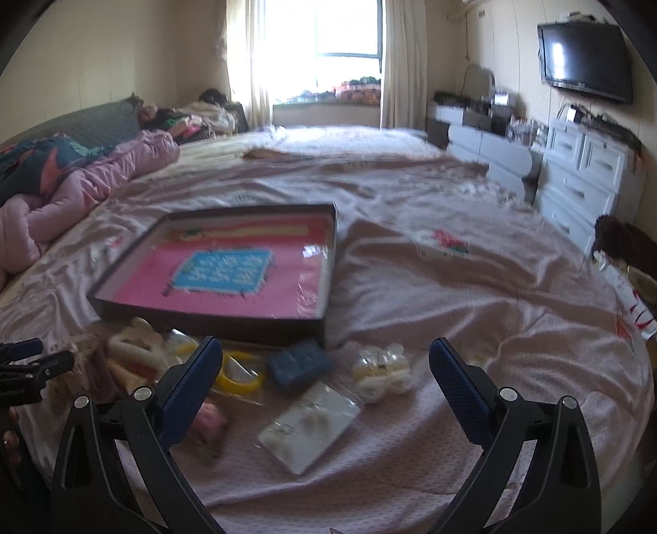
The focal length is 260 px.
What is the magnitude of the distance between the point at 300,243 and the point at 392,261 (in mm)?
126

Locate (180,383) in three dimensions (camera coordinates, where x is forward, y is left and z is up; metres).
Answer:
(0.068, 0.049, -0.039)

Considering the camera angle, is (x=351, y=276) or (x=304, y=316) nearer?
(x=304, y=316)

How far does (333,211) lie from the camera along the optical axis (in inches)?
13.97

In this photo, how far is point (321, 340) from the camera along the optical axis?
0.667 feet

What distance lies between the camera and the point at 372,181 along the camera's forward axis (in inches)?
21.34

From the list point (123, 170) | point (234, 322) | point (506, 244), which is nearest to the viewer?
point (234, 322)

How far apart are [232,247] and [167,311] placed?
0.164 meters

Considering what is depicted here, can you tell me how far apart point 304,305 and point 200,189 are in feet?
1.597

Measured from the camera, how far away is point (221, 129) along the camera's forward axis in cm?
198.5

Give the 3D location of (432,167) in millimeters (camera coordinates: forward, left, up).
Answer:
(650, -299, 286)

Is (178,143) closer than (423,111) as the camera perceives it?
Yes

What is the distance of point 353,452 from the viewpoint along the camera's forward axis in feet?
0.418

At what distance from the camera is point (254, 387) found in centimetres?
16.1

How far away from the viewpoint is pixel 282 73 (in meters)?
2.417

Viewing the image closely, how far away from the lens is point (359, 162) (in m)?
0.639

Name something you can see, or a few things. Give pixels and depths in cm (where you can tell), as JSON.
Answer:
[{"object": "wall TV", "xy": [585, 66]}, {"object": "clear packet", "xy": [311, 426]}, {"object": "white flower clip", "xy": [384, 372], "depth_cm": 16.9}, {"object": "bag", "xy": [631, 299]}, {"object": "blue block", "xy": [299, 363], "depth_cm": 17.5}, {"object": "window", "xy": [328, 29]}]

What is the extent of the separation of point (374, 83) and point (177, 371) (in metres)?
3.168
